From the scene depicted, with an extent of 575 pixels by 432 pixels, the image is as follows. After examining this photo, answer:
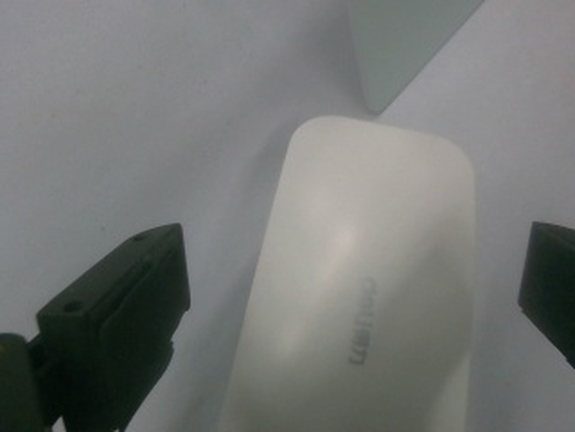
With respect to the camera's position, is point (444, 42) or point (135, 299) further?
point (444, 42)

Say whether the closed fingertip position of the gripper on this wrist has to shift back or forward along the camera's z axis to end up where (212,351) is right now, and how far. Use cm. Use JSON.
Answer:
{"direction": "forward", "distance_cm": 2.1}

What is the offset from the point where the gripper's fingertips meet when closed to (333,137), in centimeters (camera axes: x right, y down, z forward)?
(-0.3, -3.4, 1.8)

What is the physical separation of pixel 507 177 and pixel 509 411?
86 millimetres

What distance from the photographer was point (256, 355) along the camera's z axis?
10.5 cm

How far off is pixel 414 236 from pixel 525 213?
0.206ft

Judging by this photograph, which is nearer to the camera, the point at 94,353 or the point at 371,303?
the point at 94,353

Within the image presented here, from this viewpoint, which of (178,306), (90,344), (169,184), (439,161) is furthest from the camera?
(169,184)

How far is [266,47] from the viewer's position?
17.2 cm

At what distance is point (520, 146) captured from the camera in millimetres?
154

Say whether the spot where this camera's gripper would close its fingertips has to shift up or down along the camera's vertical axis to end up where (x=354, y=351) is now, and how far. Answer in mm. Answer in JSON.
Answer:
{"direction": "down", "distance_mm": 29}

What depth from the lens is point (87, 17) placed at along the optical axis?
179mm

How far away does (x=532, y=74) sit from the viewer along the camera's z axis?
0.165m

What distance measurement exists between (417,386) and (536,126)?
0.122 m

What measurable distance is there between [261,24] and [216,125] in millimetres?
54

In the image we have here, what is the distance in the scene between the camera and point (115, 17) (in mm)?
179

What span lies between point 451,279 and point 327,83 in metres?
0.098

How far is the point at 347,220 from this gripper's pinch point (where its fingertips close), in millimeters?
8

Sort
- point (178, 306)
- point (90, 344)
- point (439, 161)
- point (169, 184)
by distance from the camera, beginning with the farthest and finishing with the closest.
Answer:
point (169, 184) > point (439, 161) > point (178, 306) > point (90, 344)

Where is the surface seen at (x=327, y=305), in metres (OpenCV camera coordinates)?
(0.011, 0.025, 0.108)

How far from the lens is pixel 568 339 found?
0.075 metres

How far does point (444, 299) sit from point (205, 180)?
0.096 meters

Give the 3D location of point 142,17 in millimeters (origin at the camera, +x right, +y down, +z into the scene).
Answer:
(-64, -89, 179)

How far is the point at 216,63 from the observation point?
170 millimetres

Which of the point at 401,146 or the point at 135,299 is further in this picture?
the point at 401,146

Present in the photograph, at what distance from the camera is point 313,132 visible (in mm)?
132

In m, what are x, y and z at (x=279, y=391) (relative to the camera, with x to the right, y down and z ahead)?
(-0.002, 0.045, 0.101)
